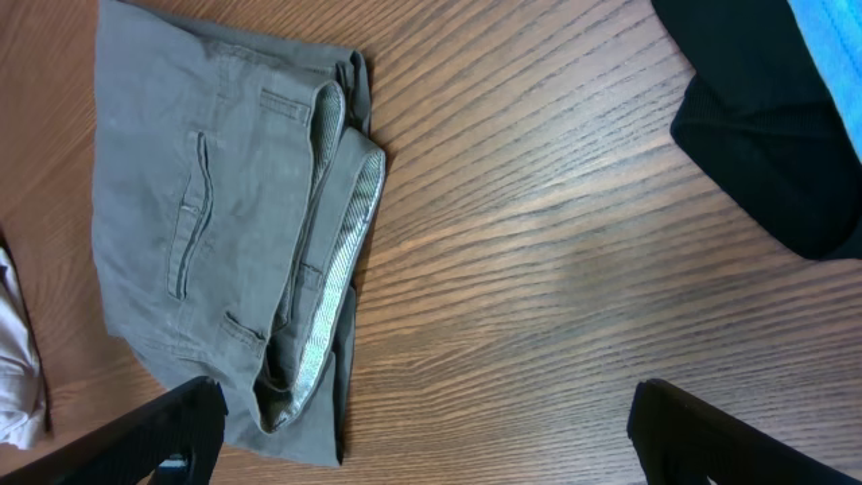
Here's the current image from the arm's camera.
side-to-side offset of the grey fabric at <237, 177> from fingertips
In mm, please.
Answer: 134 millimetres to the left
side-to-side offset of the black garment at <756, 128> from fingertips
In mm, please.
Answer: 134 millimetres to the right
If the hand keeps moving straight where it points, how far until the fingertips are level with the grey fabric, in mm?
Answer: 224 millimetres
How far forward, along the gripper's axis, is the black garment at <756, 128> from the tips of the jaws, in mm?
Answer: 109 millimetres
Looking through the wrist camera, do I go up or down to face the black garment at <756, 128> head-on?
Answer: Up
